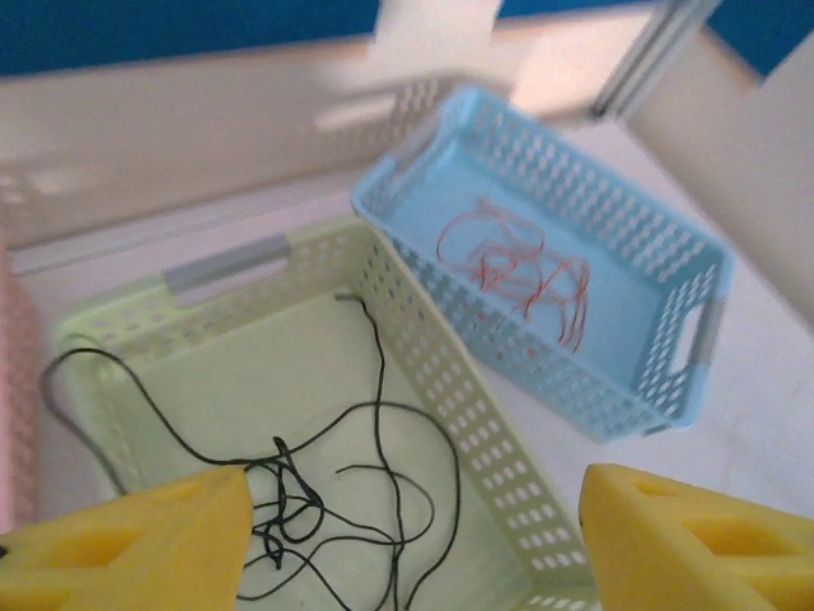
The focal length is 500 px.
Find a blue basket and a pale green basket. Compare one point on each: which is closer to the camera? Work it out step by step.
Blue basket: at (659, 274), depth ≈ 49.8 cm
Pale green basket: at (238, 337), depth ≈ 37.3 cm
Depths: 37.3 < 49.8
Closer: pale green basket
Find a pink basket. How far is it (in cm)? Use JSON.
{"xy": [18, 318], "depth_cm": 29.7}
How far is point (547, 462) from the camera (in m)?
0.39
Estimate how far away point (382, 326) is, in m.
0.40
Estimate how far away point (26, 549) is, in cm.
6.5
